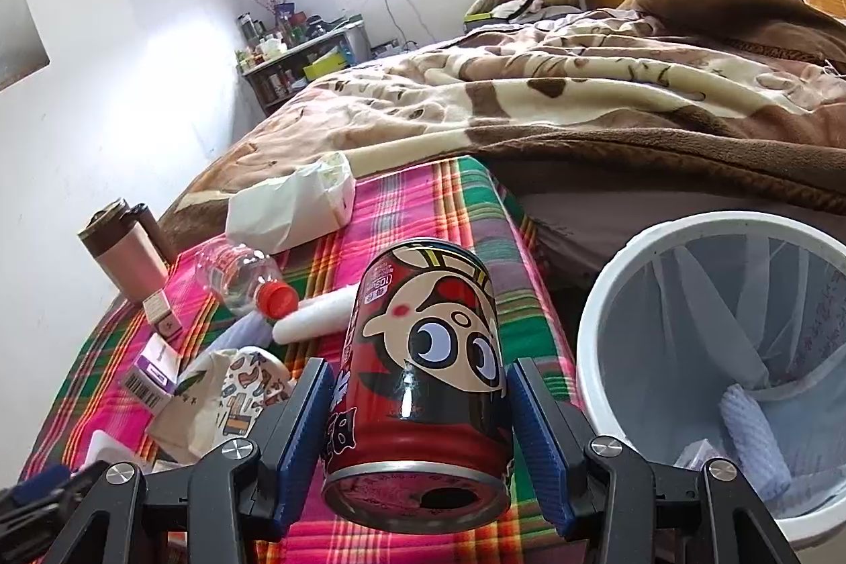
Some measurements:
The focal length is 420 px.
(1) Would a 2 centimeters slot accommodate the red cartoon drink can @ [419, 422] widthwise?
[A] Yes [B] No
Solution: B
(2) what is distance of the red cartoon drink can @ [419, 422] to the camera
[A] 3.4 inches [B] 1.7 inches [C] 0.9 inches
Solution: A
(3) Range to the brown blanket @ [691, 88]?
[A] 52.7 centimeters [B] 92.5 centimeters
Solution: A
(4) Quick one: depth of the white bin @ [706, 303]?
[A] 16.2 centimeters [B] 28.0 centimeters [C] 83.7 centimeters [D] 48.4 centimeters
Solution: B
